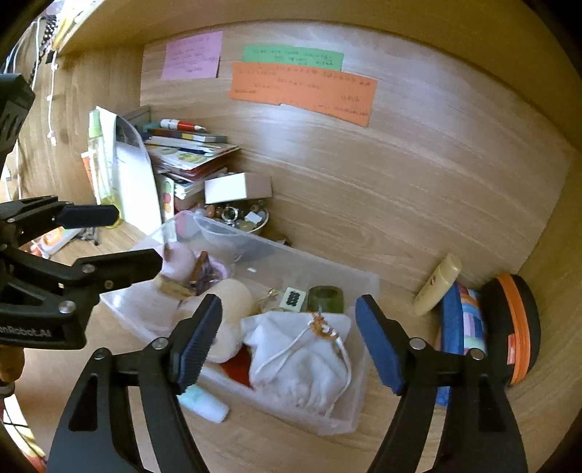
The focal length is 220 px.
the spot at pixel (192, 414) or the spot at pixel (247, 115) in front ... The spot at pixel (192, 414)
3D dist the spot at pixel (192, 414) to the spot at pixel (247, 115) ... 0.38 m
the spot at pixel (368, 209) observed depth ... 0.29 m
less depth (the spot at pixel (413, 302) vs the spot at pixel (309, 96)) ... The spot at pixel (309, 96)
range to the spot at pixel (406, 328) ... 0.27 m
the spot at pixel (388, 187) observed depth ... 0.27 m
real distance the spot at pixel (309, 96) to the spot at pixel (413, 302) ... 0.33 m
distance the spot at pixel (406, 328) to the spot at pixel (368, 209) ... 0.18 m
